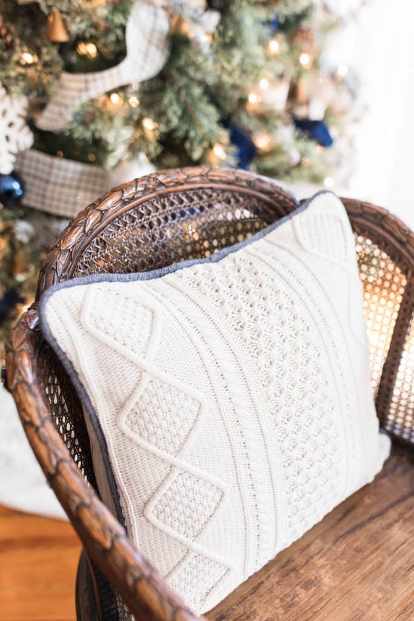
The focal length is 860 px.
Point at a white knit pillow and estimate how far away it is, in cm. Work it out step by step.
Position in the image: (227, 396)
Endpoints: (177, 589), (316, 195)
Apparent size = √((316 - 177)² + (589 - 195)²) = 418 px
Real size ≈ 55.0 cm
Distance from the camera = focal length × real size / apparent size = 860 × 55.0 / 418 = 113.2 cm
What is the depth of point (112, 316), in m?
1.07
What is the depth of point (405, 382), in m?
1.43
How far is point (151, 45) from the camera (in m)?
1.61
